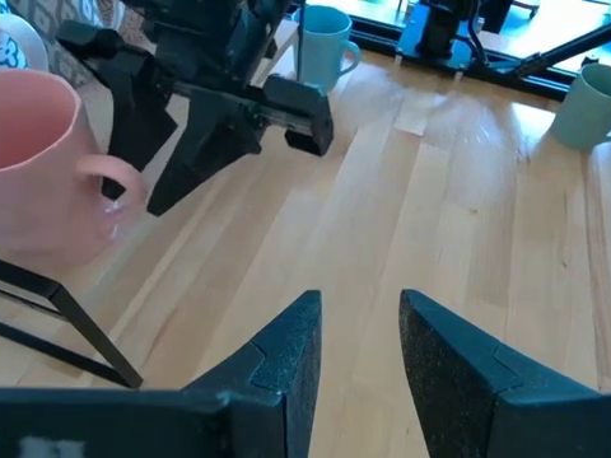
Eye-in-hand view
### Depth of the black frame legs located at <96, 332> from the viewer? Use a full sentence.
Along the camera's viewing axis, the black frame legs located at <96, 332> are 11.2 inches out.

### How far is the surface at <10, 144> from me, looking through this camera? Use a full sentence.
The photo places the surface at <10, 144> at a depth of 9.9 inches.

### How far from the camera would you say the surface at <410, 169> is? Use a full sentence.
Relative to the camera, the surface at <410, 169> sits at a depth of 22.4 inches.

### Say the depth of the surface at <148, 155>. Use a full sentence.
Seen from the camera, the surface at <148, 155> lies at a depth of 10.8 inches.

